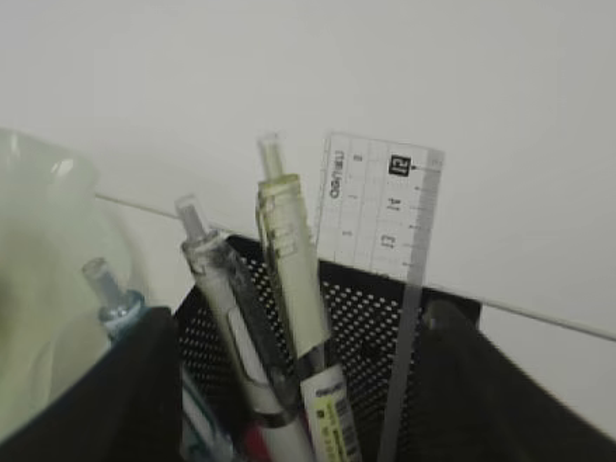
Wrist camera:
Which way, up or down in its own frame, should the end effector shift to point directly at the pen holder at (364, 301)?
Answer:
down
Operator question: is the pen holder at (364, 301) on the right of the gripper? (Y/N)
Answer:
Y
